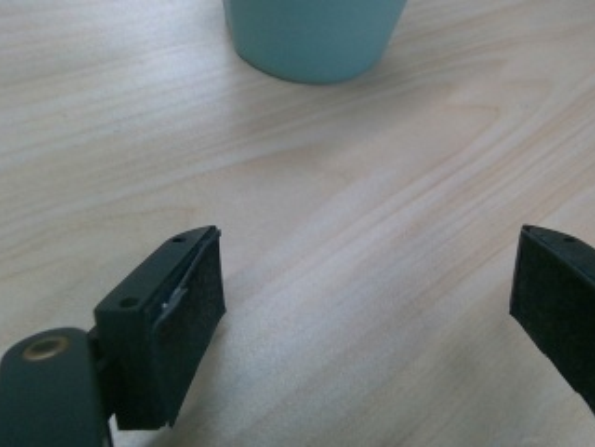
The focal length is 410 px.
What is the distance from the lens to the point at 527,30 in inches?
7.99

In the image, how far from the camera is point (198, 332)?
8.1 centimetres

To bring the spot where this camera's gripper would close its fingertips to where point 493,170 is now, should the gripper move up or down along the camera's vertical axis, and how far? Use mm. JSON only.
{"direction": "up", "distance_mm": 28}

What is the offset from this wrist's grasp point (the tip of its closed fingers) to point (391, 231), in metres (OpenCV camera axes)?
(0.012, -0.005, 0.018)

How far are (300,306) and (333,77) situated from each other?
0.304 ft

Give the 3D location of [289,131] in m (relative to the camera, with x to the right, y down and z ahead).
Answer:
(-0.003, -0.033, 0.147)

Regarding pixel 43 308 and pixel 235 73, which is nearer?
pixel 43 308

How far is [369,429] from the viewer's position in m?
0.100

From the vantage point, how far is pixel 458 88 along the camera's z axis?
171mm

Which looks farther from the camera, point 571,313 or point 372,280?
point 372,280

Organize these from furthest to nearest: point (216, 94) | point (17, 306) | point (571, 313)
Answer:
point (216, 94) → point (17, 306) → point (571, 313)

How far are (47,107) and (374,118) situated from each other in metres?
0.114

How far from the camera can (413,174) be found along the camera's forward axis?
14.4 cm

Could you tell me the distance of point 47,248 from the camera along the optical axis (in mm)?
116

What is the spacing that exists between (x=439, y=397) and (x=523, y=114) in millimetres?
128

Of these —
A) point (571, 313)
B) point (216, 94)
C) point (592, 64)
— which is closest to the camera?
point (571, 313)

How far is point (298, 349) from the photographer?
10.8cm

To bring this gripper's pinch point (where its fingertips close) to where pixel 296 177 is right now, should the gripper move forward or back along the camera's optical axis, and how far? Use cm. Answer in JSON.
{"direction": "forward", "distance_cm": 2.5}

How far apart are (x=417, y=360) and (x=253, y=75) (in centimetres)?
11.9

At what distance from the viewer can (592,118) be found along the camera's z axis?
17.3 cm

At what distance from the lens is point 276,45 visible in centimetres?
14.5

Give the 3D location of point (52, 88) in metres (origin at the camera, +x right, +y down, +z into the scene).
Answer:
(-0.084, -0.046, 0.145)

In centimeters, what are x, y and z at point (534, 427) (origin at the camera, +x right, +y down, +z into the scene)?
(6.4, 5.5, 10.3)

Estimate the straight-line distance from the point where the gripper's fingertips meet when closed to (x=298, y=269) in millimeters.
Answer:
21

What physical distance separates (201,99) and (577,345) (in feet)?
0.445

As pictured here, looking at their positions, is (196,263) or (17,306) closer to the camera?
(196,263)

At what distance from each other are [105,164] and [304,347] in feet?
0.275
